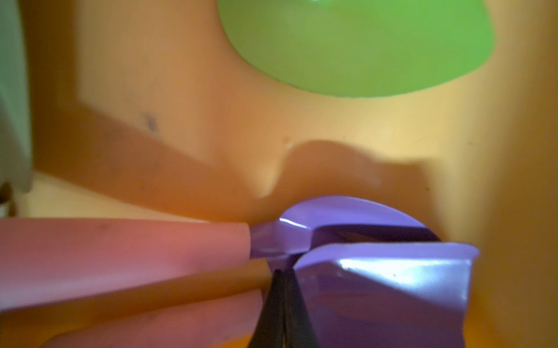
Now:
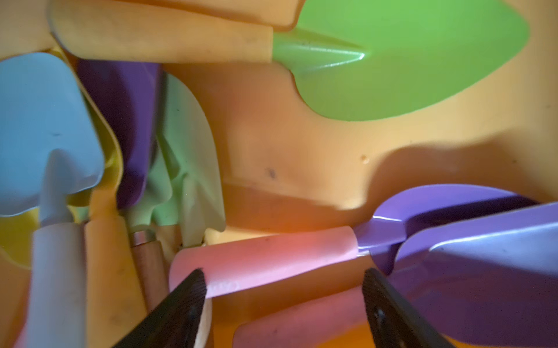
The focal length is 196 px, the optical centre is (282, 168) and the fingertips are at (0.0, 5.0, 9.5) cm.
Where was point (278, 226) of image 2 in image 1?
[149, 202]
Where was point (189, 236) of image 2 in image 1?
out of view
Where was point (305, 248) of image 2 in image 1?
[171, 249]
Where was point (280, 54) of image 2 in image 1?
out of view
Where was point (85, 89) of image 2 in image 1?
out of view
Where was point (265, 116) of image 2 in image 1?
[154, 24]
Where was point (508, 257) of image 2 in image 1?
[398, 282]
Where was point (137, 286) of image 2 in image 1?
out of view
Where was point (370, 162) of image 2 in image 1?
[293, 147]
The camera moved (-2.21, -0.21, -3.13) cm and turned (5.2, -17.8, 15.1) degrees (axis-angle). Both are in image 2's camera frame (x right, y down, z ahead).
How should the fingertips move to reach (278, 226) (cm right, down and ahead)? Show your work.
Same point in image 1: (149, 202)
Lens distortion: small
Corrected for the turn = (149, 202) rotated by (-5.2, 17.8, -15.1) degrees = (235, 237)
Parallax in x = 235 - 278 = -43 px
Pixels from centre = 235 - 282 = -47 px
Depth = (focal length × move right - pixels from centre × move ahead) / parallax = (196 × (-2.21) - (-47) × (-3.13)) / (-43) = (-433.16 - 147.11) / (-43) = -580.27 / (-43) = 13.5 cm
Right of the camera ≈ -0.3 cm
Down from the camera ≈ 3.8 cm
From the fingertips = (right, down, depth) - fingertips = (-0.3, 3.8, 13.5) - (0.0, 5.0, 9.5) = (-0.3, -1.2, 4.0) cm
Between the fingers? no
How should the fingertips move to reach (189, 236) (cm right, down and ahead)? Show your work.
Same point in image 1: out of view, so can't triangulate
Estimated depth ≈ 12.7 cm
Right of the camera ≈ -6.0 cm
Down from the camera ≈ 4.2 cm
From the fingertips = (right, down, depth) - fingertips = (-6.0, 4.2, 12.7) - (0.0, 5.0, 9.5) = (-6.0, -0.8, 3.2) cm
Between the fingers? no
